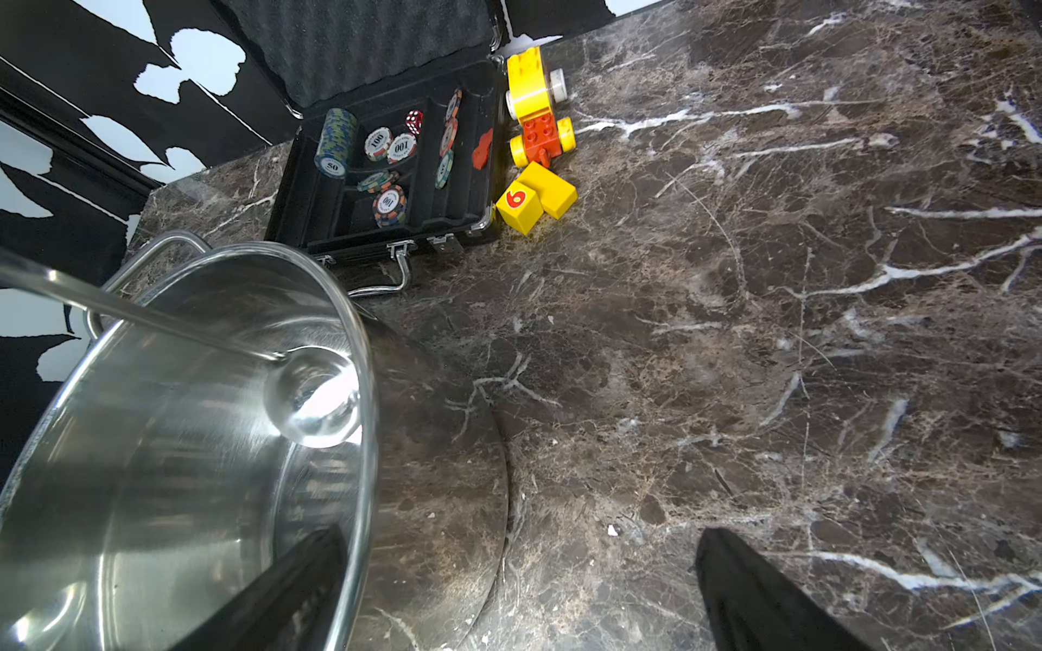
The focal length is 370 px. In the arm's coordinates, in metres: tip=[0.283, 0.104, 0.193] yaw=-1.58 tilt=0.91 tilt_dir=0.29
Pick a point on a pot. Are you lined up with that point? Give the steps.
Pot: at (160, 493)
Spot straight below the gripper: (610, 513)
Error right in the picture ≈ -0.302 m
Error up in the picture ≈ 0.008 m
Picture right, in the arm's axes = (cos(yaw), sin(yaw)) = (cos(-1.58), sin(-1.58)) = (-0.009, -1.000)
Picture up, in the arm's axes = (-sin(yaw), cos(yaw)) = (1.000, -0.009)
Move = error right · picture right + error up · picture up = -0.302 · (-0.009, -1.000) + 0.008 · (1.000, -0.009) = (0.011, 0.302) m
New position = tip + move = (0.283, 0.104) + (0.011, 0.302) = (0.294, 0.406) m
Distance to move = √(0.011² + 0.302²) = 0.302 m
Lined up (within 0.02 m)? 0.302 ≥ 0.02, so no
